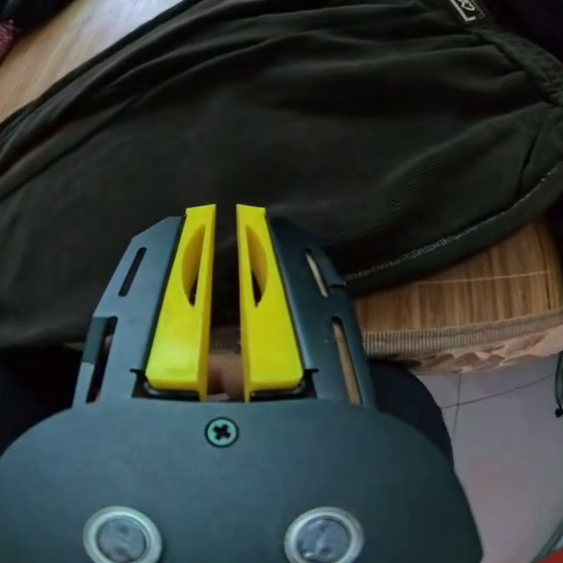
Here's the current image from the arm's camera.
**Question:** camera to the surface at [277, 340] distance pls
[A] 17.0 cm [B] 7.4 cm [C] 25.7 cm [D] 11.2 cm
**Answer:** [B] 7.4 cm

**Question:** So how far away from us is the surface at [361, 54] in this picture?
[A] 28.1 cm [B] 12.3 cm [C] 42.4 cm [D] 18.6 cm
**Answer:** [D] 18.6 cm

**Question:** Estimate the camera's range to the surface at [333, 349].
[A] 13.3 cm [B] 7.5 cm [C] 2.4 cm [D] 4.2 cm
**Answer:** [B] 7.5 cm

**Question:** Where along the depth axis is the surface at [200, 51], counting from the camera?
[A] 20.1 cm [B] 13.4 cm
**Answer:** [A] 20.1 cm

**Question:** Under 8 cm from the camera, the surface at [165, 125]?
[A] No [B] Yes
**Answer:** [A] No

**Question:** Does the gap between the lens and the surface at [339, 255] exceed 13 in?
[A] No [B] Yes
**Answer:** [A] No

